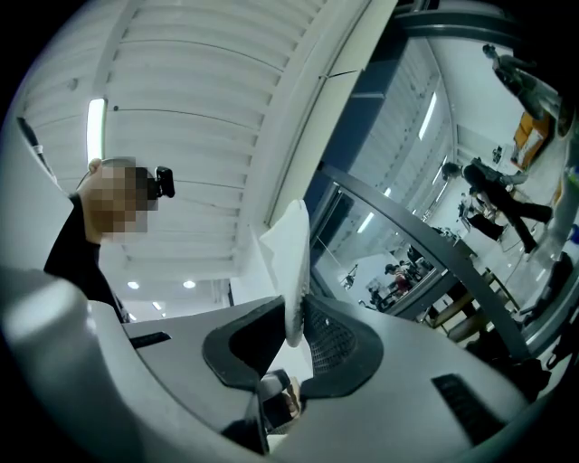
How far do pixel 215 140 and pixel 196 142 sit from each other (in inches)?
7.96

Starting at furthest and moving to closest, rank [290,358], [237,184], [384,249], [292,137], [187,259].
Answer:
[187,259], [237,184], [292,137], [290,358], [384,249]

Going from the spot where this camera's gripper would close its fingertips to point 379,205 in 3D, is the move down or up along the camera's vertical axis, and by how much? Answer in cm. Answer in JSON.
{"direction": "up", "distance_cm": 18.2}

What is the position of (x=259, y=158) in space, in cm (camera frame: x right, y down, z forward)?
(-37.7, -78.0, 134.7)

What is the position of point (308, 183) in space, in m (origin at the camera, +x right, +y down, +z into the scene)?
(0.115, -0.378, 1.038)

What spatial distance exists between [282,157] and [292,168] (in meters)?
0.165

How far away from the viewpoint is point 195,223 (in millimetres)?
1603

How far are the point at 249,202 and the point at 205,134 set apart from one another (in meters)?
0.892

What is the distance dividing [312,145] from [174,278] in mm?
2454

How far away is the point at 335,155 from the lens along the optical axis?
0.970 meters

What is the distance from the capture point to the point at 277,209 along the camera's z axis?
4.926 ft

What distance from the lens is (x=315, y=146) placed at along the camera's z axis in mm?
988

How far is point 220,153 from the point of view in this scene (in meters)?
1.270

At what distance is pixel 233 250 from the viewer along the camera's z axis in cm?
208.3

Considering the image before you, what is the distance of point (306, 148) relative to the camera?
3.569 ft

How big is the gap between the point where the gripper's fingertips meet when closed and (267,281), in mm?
1140

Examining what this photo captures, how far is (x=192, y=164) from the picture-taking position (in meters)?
1.200

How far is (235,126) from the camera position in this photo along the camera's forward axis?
1.156 metres

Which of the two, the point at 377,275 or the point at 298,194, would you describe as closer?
the point at 377,275

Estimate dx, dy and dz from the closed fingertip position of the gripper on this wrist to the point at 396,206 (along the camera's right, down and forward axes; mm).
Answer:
(485, -168, 441)

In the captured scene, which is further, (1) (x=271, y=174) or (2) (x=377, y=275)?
(1) (x=271, y=174)

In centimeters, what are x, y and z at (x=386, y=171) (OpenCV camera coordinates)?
(208.6, -135.2, 260.2)

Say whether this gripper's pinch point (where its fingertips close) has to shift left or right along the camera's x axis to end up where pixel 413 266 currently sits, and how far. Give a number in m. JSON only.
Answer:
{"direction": "right", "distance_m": 0.575}

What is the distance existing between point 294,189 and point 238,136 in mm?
876

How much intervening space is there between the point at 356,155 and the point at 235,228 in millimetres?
1790

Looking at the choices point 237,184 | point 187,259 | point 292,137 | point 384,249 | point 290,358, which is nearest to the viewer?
point 384,249

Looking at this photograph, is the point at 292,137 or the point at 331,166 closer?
the point at 331,166
